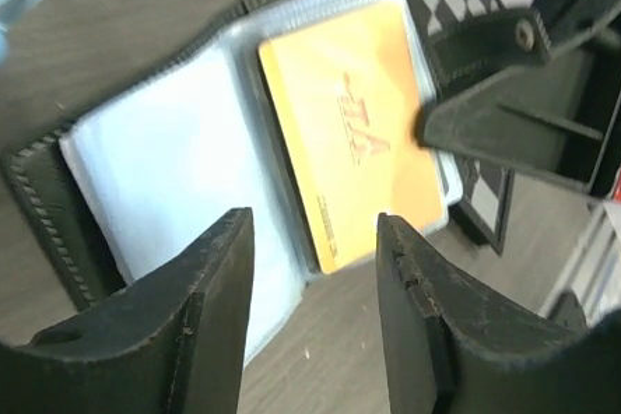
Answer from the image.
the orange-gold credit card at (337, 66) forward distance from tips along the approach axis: 6.6 cm.
